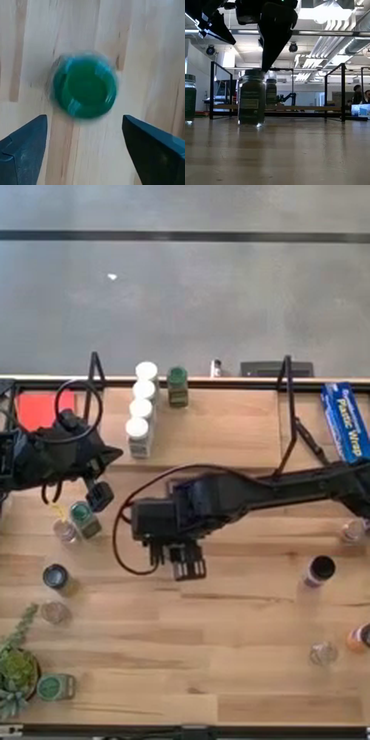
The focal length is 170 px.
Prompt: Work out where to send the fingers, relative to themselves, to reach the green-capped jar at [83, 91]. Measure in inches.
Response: 0.1 inches left; 0.8 inches up; 0.1 inches forward.

